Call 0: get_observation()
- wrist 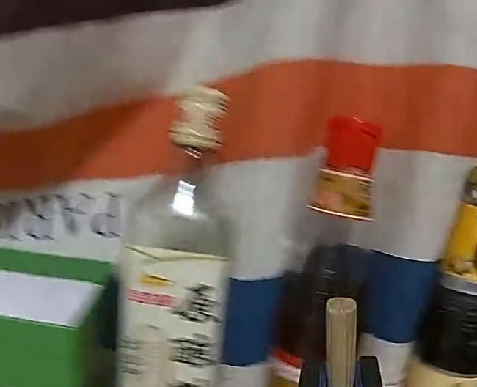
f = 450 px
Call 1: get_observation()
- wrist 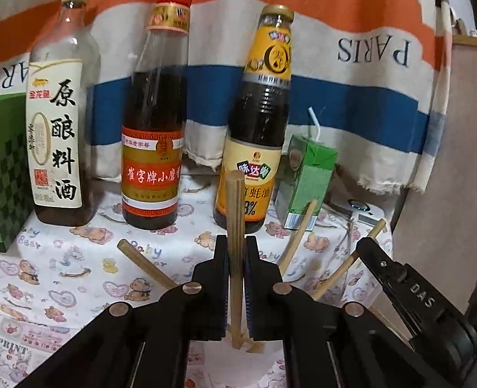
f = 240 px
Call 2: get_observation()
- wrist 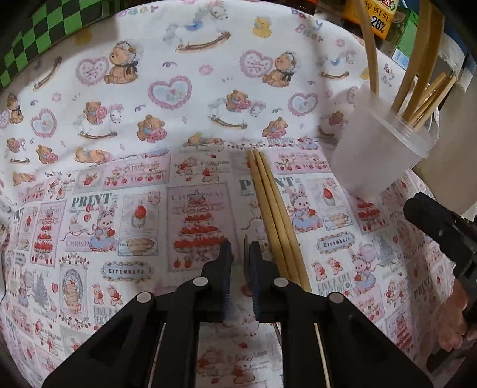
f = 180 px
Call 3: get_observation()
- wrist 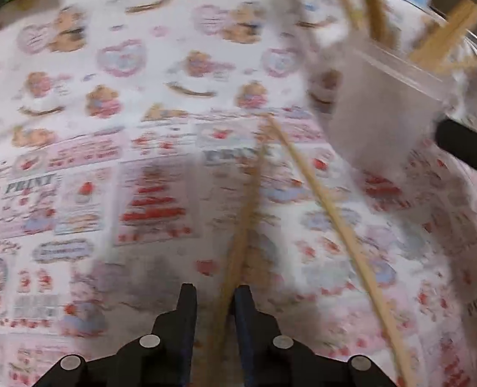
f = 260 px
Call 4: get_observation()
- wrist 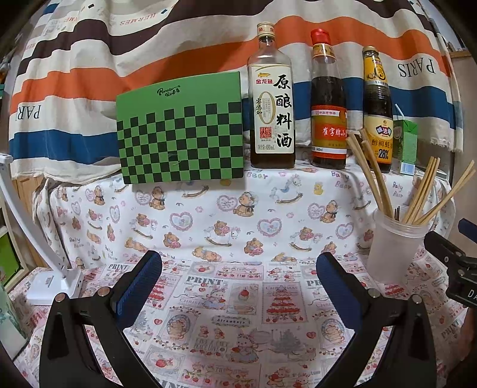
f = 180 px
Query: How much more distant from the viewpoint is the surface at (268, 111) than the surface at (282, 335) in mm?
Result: About 88mm
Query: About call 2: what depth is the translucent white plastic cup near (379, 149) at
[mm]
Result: About 120mm
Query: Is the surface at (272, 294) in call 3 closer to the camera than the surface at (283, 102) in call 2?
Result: Yes
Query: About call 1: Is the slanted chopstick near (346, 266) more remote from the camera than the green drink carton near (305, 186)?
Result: No
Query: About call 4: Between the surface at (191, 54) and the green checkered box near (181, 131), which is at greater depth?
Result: The surface at (191, 54)
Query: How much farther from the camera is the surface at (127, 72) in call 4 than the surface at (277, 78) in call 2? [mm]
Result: 97mm
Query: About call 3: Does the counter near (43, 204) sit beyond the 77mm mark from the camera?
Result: Yes
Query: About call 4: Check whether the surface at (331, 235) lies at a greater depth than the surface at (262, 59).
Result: Yes
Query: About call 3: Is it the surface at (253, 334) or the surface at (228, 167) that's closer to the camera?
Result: The surface at (253, 334)
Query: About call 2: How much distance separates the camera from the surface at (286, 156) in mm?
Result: About 190mm
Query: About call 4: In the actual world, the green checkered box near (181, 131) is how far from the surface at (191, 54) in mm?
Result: About 180mm
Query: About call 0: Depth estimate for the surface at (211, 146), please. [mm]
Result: About 268mm
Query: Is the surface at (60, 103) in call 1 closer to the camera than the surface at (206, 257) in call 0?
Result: Yes
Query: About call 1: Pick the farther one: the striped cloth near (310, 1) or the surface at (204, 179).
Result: The surface at (204, 179)
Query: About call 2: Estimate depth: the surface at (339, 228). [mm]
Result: About 150mm
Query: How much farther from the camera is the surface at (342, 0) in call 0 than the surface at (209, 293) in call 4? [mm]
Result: 72mm
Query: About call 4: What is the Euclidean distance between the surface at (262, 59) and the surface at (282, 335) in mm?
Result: About 359mm
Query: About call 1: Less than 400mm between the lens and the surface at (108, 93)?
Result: Yes
